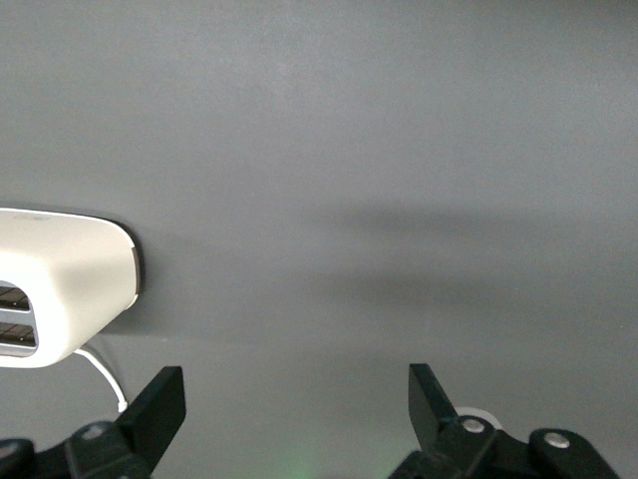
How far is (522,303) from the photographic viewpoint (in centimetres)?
51.6

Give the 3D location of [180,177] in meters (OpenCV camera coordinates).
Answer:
(-0.179, -0.084, 0.488)

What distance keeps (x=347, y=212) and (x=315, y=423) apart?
1.112ft

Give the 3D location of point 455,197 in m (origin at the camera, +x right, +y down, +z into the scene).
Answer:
(0.164, -0.058, 0.476)

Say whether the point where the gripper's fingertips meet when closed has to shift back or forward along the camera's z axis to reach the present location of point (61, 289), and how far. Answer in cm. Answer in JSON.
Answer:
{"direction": "forward", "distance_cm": 21.6}

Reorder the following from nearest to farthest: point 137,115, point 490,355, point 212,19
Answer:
point 212,19 < point 137,115 < point 490,355

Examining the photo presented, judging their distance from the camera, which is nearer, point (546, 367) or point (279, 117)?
point (279, 117)

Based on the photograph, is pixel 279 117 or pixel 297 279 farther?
pixel 297 279

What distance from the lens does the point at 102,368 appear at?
1.894 feet

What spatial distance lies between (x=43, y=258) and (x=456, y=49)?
1.592 ft

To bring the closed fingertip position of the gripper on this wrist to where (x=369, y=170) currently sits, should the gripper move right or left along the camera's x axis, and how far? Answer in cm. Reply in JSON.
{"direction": "right", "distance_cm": 6.8}

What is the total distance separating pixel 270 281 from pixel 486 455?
445 mm

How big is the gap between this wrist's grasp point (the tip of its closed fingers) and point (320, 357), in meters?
0.409

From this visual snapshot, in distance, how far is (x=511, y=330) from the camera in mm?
529

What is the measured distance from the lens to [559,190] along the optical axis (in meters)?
0.467

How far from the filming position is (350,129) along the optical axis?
0.459 m

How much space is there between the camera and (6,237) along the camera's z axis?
408 millimetres

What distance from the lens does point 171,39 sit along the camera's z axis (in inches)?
17.31

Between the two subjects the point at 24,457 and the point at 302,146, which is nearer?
the point at 24,457

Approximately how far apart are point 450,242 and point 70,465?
46.3 centimetres

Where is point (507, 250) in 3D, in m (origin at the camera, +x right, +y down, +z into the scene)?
(0.239, 0.009, 0.494)

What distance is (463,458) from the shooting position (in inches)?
3.66

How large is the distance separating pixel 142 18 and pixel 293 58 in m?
0.178

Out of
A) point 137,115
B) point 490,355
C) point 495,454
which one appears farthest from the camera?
point 490,355

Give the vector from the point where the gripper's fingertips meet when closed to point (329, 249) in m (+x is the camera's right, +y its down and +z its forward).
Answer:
(0.020, -0.054, 0.343)

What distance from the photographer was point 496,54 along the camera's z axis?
425 millimetres

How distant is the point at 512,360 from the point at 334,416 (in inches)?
10.80
